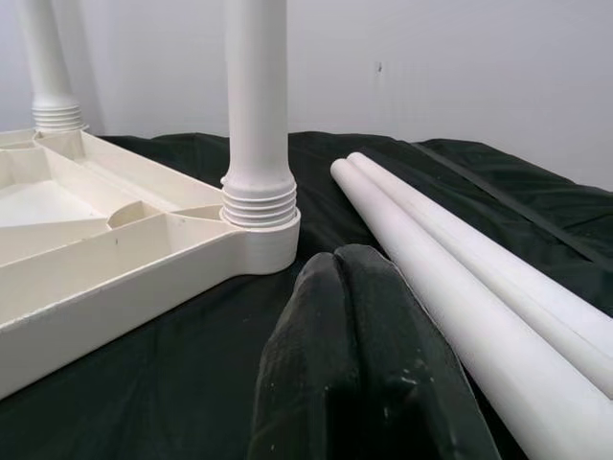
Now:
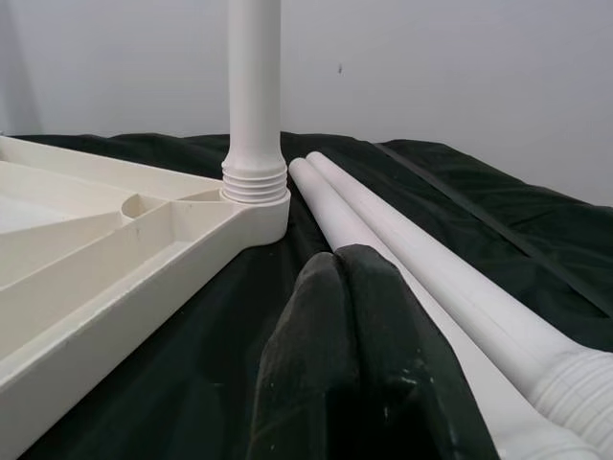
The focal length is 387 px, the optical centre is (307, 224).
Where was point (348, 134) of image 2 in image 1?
[385, 134]
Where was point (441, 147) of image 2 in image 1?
[480, 146]
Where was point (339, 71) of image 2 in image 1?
[376, 70]
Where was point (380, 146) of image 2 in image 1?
[418, 145]
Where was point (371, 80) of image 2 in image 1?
[408, 79]
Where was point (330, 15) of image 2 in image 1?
[368, 14]
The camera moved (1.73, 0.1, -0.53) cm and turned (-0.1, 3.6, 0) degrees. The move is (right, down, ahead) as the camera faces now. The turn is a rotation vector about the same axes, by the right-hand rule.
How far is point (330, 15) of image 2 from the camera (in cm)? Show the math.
Match in image 1: (368, 14)
Lens distortion: small
Corrected for the turn = (368, 14) rotated by (0.1, -3.6, 0) degrees = (343, 15)
Disparity in x = 343 - 330 = 13 px
Pixels from centre = 343 - 307 = 36 px
Depth = (focal length · move right - pixels from centre · move ahead) / disparity = (387 · 1.73 - 36 · (-0.53)) / 13 = (669.51 - (-19.08)) / 13 = 688.59 / 13 = 53.0 cm
